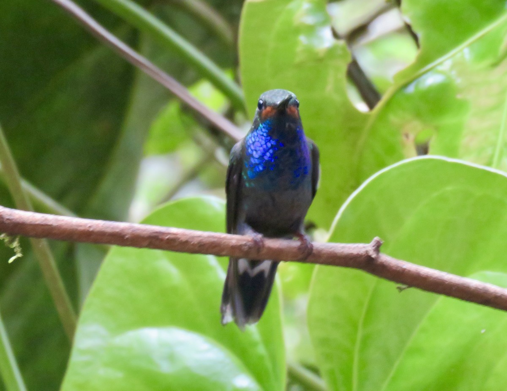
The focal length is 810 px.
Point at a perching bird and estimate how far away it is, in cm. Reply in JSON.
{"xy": [267, 197], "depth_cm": 29.6}
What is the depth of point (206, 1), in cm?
38.1
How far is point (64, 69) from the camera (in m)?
0.358
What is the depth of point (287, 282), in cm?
37.2
